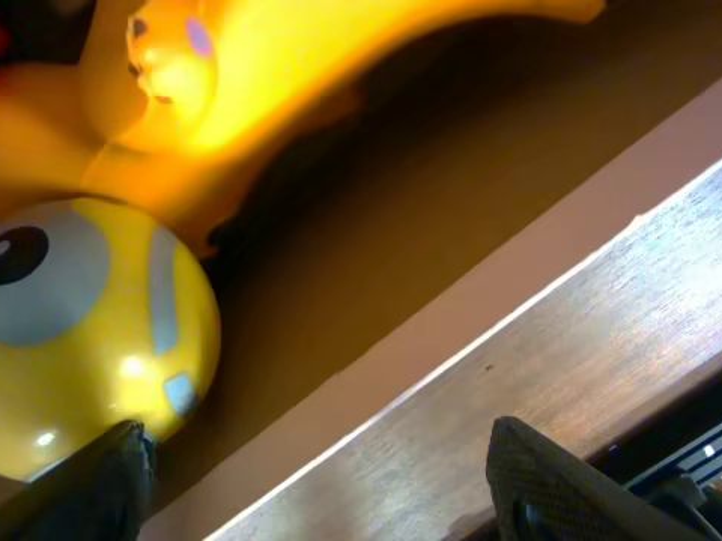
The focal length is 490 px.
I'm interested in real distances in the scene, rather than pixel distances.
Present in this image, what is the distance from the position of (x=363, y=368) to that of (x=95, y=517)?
0.050m

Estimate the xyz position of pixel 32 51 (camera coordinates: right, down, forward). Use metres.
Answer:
(-0.088, -0.058, 0.122)

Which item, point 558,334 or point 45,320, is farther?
point 558,334

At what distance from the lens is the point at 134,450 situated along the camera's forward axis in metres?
0.088

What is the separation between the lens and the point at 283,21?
8.9 centimetres

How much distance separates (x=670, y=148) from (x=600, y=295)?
17.1cm

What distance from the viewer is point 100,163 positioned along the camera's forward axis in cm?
9.3

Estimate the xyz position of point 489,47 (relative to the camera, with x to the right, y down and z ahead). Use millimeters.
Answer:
(38, -67, 150)

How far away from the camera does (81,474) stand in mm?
70

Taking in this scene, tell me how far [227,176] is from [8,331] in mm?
52

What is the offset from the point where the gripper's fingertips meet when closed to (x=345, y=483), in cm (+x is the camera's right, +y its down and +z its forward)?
(0.0, 7.9, 16.3)

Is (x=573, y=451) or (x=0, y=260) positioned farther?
(x=573, y=451)

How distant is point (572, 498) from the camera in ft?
0.233

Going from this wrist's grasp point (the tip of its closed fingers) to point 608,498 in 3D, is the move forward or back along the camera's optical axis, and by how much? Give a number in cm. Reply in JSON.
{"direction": "back", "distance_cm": 2.9}

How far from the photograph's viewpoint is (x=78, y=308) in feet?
0.275

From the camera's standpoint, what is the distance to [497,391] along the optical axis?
0.251 metres

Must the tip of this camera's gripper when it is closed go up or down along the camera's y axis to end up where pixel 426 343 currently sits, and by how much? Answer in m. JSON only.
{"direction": "up", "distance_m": 0.022}

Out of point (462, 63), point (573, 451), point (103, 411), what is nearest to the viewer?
point (103, 411)

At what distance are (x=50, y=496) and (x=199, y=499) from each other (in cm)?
3.1

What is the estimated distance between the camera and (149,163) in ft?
0.312

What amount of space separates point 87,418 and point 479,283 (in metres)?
0.073

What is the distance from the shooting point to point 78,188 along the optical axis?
0.094m

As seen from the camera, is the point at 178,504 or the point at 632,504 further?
the point at 178,504

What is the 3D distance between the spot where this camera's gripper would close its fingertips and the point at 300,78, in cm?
7.2

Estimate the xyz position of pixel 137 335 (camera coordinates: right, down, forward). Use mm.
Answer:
(-41, 12, 87)

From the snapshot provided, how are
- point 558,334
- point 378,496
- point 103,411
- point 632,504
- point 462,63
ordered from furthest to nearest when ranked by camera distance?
point 378,496 > point 558,334 > point 462,63 > point 103,411 > point 632,504
